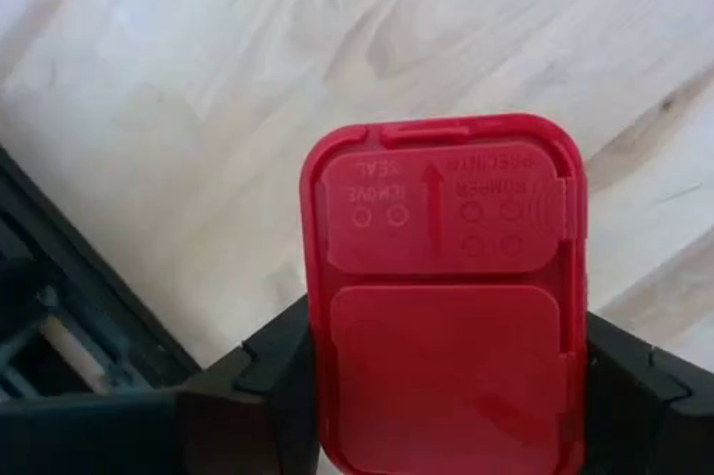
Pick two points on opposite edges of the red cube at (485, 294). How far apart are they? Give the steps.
Real size ≈ 4.5 cm
Endpoints: (308, 294), (586, 294)
Size in pixels = 586 − 308 = 278 px
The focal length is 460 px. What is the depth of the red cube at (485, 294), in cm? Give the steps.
Depth = focal length × real size ÷ size in pixels = 460 × 4.5 ÷ 278 = 7.4 cm
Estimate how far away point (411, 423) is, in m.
0.077
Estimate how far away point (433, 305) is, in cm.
7.4
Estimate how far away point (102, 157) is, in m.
0.210
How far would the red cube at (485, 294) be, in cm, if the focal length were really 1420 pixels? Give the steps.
Depth = focal length × real size ÷ size in pixels = 1420 × 4.5 ÷ 278 = 23.0 cm
